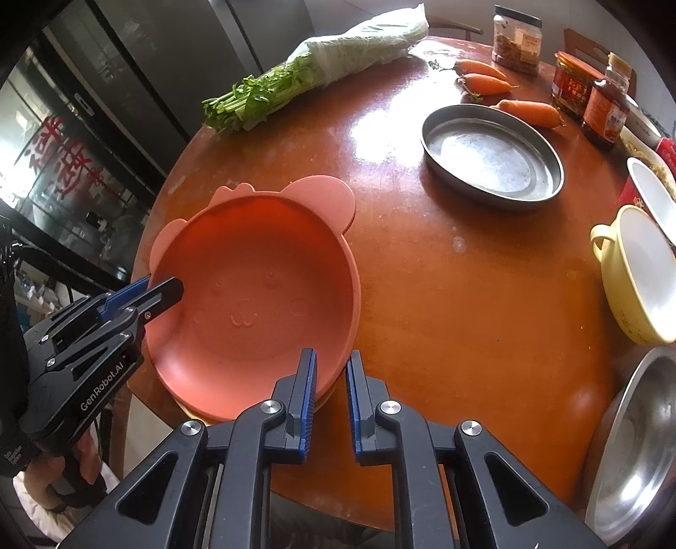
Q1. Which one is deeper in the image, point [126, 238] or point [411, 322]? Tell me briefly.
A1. Looks like point [126, 238].

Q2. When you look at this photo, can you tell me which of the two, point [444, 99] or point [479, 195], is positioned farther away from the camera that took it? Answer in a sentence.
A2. I'd go with point [444, 99].

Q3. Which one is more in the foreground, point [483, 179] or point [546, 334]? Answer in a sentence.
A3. That would be point [546, 334].

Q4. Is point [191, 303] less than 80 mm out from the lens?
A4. Nope

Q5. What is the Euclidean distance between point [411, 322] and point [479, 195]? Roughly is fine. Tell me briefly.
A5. About 104 mm.

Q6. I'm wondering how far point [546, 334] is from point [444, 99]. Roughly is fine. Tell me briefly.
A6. Just about 285 mm.

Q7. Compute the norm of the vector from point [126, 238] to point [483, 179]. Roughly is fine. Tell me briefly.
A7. Approximately 1517 mm.

